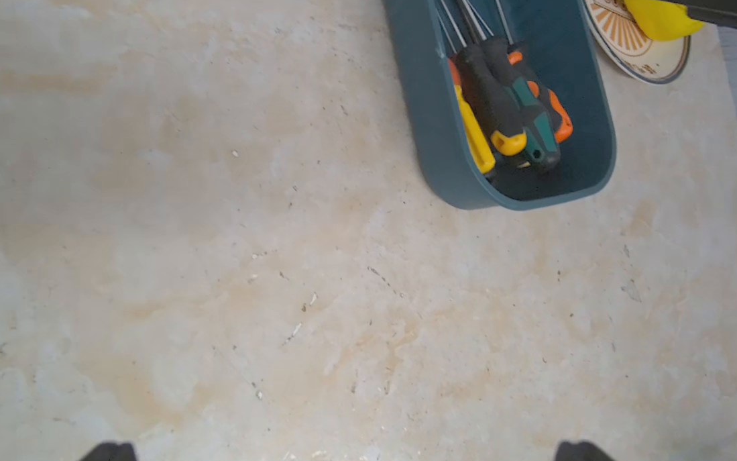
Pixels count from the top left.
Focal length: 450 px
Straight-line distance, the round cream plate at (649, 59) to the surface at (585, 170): 0.262 m.
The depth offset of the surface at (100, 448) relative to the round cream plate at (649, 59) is -0.437 m.
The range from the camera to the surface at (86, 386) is 0.230 m.
